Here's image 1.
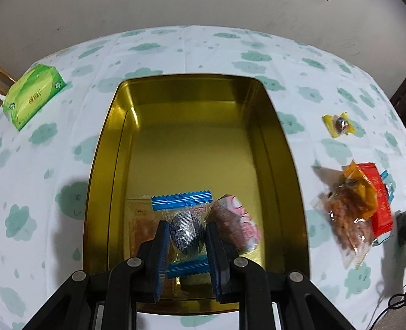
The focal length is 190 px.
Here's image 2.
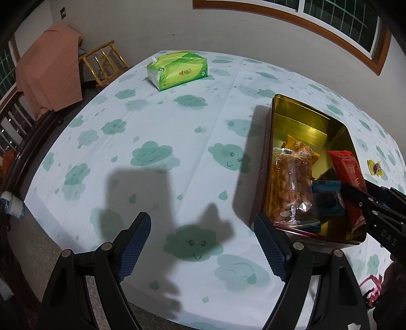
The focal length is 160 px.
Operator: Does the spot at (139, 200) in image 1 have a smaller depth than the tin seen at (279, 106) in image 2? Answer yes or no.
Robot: yes
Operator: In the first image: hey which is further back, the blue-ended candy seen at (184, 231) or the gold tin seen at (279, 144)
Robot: the gold tin
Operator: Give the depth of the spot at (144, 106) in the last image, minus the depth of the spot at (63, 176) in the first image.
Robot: 11.1 centimeters
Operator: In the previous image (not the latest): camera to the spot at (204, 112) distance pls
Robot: around 23.7 centimeters
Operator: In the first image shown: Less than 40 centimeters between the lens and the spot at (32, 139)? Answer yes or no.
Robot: yes
